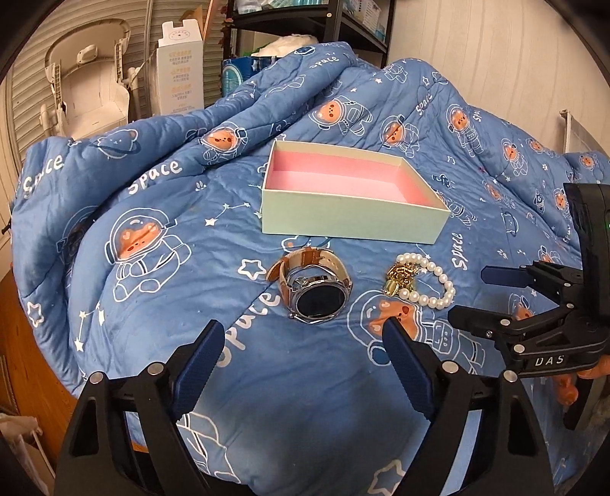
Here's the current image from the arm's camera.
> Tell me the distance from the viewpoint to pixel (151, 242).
0.182 meters
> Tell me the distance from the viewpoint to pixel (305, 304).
0.160 meters
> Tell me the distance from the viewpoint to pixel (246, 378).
0.123 meters
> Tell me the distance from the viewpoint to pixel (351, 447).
0.097 meters
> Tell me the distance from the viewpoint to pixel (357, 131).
0.381 meters
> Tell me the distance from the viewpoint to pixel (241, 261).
0.194 meters
